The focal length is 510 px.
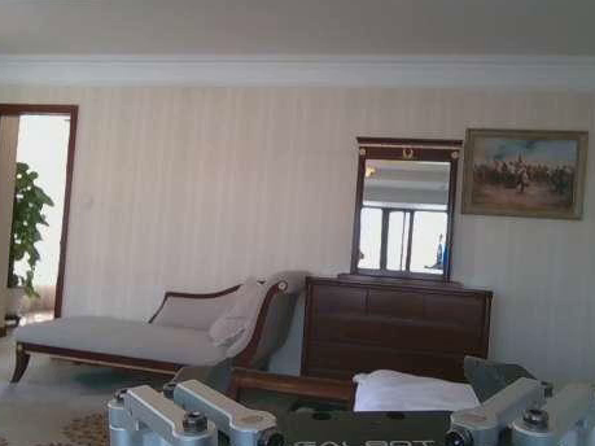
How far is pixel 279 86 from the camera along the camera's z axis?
13.058 feet

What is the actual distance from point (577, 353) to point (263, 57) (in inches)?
122.32

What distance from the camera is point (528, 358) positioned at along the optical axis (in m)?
3.374

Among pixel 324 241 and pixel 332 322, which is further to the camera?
pixel 324 241

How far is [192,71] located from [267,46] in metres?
0.731

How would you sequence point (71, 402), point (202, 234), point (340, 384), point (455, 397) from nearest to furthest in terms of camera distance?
point (455, 397) → point (340, 384) → point (71, 402) → point (202, 234)

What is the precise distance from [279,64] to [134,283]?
2.060 metres

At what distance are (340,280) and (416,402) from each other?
186.7cm

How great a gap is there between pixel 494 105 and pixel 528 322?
5.044 ft

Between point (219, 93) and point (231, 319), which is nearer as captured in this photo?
point (231, 319)

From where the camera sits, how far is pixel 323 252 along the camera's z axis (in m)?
3.790

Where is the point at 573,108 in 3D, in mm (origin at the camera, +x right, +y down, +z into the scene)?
(1907, -792, 3470)

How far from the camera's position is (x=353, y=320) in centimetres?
321.9

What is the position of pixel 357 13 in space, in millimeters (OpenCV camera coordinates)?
(364, -1262, 3137)

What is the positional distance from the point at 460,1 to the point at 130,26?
2194mm

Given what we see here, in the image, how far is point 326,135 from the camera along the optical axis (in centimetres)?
386.4

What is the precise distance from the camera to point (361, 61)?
3830 millimetres

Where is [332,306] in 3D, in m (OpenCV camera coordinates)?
(0.228, 0.540, 3.256)

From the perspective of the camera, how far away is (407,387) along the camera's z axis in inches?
59.86

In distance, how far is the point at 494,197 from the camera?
3.531 m

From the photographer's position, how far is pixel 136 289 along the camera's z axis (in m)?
4.110

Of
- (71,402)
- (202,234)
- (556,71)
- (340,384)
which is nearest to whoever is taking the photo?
(340,384)

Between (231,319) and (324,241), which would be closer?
(231,319)
